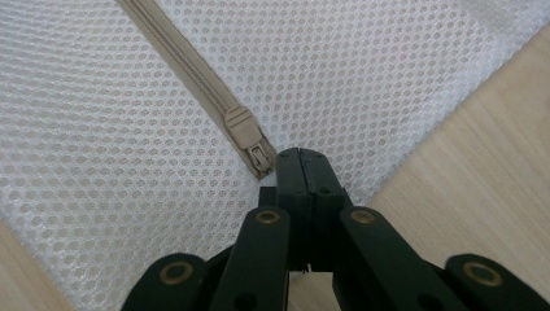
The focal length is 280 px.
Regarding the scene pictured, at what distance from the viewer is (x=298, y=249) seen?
0.074 meters

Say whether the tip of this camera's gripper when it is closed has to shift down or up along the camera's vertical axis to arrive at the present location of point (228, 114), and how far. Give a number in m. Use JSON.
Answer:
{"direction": "up", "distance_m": 0.021}

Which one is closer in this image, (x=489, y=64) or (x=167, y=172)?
(x=167, y=172)

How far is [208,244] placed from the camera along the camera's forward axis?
9.6cm

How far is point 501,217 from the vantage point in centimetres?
11.9

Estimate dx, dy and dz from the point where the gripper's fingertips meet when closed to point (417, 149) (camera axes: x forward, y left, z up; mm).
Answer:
(7, -52, 9)

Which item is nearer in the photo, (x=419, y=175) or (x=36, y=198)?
(x=36, y=198)

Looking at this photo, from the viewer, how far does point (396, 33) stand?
0.106 metres

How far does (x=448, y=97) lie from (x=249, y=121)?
8.0cm

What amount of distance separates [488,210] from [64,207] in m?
0.162

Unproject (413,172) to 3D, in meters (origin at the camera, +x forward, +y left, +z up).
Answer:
(0.118, -0.058, -0.008)

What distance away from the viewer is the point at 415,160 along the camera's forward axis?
0.119m

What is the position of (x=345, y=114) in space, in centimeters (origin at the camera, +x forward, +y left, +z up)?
(10.1, -2.6, 1.5)

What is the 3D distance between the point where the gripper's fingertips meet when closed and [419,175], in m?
0.053

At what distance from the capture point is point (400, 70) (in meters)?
0.103

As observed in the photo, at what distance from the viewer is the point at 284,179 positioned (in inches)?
3.06

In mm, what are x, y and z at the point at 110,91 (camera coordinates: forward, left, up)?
(102, 59, 23)

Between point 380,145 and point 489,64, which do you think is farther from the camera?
point 489,64

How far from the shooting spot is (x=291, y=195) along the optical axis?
0.071 meters

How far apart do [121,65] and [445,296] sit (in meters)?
0.116

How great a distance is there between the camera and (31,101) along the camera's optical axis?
0.098 m

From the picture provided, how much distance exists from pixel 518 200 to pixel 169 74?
15.2 centimetres

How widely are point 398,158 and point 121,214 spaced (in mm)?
100

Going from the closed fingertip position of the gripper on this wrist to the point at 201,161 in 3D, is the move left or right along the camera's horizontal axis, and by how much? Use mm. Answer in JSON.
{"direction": "left", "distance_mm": 34}

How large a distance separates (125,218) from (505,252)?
0.493 feet
